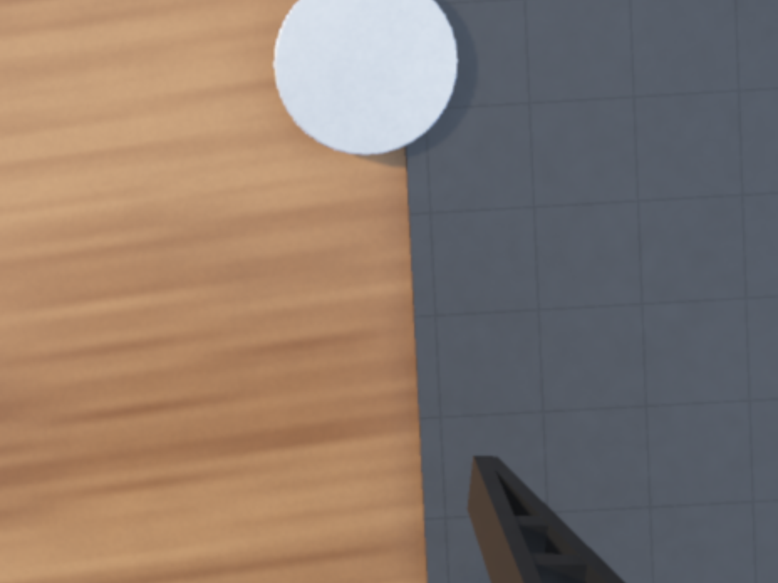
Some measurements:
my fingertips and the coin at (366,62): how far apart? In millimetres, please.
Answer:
About 70 millimetres from the coin at (366,62).
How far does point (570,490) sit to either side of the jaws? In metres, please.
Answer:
For point (570,490): 0.055 metres to the right.
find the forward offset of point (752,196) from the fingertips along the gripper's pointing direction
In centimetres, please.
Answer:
Approx. 4.9 centimetres.
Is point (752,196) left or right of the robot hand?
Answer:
For point (752,196), it's right.
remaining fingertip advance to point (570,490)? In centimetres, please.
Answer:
Estimated 3.7 centimetres.
